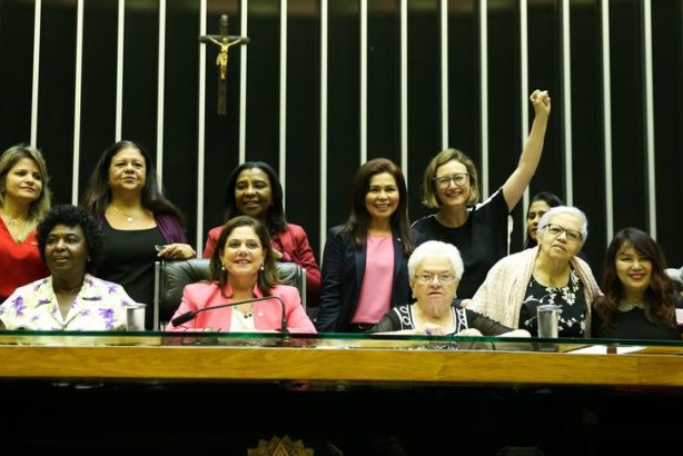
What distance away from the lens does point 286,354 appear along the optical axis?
99.5 inches

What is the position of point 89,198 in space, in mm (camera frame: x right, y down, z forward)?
(-930, -109, 4492)

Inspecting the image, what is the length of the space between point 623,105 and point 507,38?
0.73 m

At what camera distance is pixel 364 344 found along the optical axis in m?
2.56

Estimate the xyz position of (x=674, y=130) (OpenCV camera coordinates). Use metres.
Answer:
(1.81, -0.53, 6.75)

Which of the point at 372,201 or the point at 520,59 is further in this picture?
the point at 520,59

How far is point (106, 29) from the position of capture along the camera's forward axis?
669 centimetres

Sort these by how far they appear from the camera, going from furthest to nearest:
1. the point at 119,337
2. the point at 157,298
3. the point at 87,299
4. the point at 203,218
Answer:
the point at 203,218 → the point at 157,298 → the point at 87,299 → the point at 119,337

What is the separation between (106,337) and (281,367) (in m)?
0.37

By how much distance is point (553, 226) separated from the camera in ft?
12.9

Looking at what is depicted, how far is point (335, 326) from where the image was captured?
4.26 metres

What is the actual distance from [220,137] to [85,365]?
4.20 m

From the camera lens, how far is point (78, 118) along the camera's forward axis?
6503mm

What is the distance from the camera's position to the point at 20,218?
433cm

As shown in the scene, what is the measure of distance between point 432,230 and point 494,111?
2.38 metres

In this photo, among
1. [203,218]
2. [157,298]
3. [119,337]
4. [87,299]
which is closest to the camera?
[119,337]

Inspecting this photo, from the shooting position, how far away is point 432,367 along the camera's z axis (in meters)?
2.57

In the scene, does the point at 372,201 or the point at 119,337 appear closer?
the point at 119,337

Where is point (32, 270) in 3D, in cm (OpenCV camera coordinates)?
(-107, 15, 420)

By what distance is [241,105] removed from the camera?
6.64 meters

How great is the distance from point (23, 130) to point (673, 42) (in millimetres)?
3567

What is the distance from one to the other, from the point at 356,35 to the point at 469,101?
2.39ft

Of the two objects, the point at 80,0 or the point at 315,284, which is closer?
the point at 315,284
